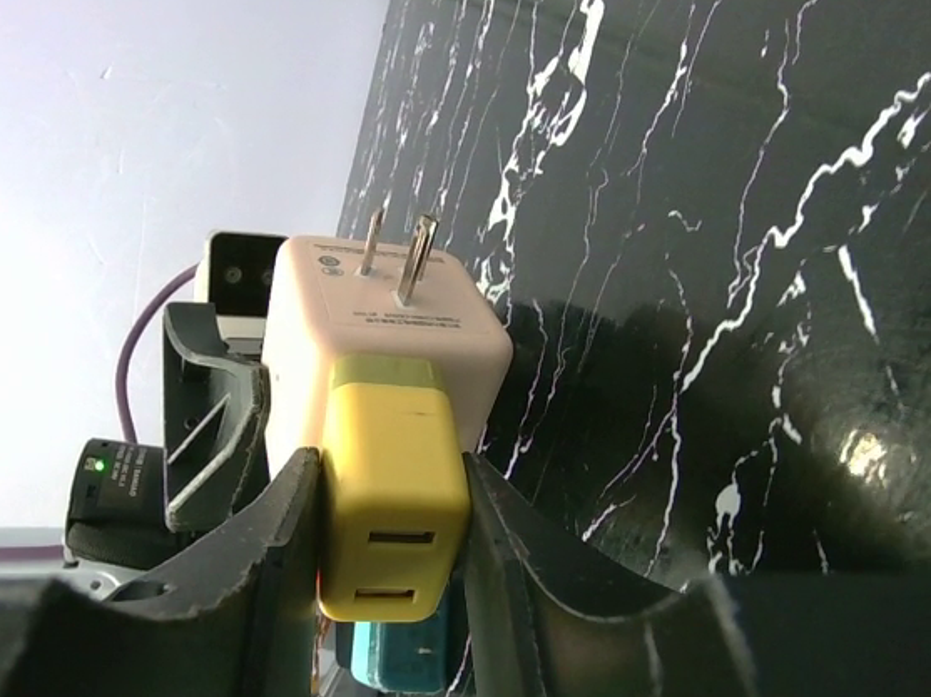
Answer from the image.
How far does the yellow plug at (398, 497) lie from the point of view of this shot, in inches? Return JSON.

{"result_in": 4.6}

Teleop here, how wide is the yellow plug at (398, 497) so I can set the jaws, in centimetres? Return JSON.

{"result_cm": 2.6}

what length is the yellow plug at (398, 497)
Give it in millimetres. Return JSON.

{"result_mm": 56}

